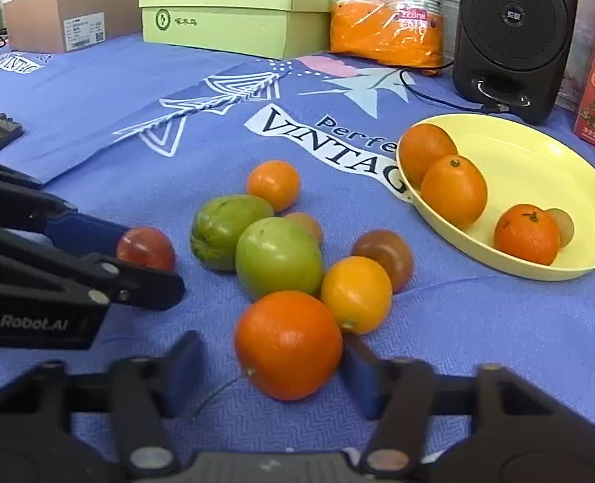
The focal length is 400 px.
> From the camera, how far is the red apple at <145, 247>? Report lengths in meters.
Its depth is about 0.172m.
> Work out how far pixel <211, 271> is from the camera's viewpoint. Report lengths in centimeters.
About 19.7cm from the camera.
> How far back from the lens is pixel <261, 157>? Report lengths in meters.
The depth is 0.280m.
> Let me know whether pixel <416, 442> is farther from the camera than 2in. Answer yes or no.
Yes.
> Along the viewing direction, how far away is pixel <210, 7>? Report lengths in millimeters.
I'd say 466mm.
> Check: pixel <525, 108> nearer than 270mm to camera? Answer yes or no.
No.
